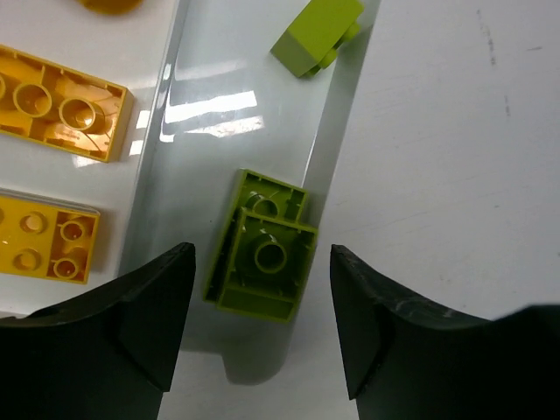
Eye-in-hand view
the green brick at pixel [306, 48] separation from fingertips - 3.5 inches
